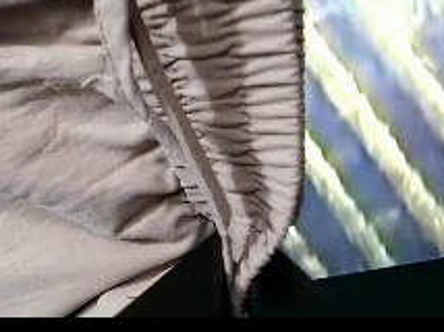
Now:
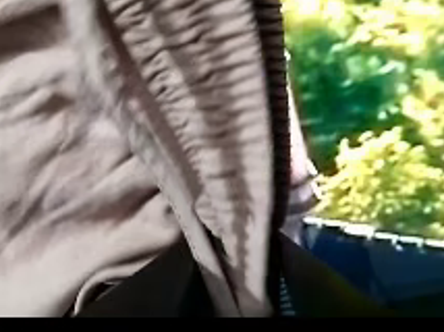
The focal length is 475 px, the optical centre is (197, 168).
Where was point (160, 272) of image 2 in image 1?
on the gripper
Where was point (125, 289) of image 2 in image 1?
on the gripper
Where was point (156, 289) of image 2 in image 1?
on the gripper
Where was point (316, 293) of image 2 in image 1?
on the gripper
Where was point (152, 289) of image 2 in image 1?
on the gripper
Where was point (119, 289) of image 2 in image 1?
on the gripper
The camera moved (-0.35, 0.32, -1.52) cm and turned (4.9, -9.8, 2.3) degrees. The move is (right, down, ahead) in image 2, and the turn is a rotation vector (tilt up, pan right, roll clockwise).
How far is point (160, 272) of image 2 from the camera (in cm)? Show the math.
Same point in image 1: it moves with the camera, so can't triangulate
Depth ≈ 12.5 cm
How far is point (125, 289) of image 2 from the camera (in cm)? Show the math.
Same point in image 1: it moves with the camera, so can't triangulate
Depth ≈ 11.6 cm
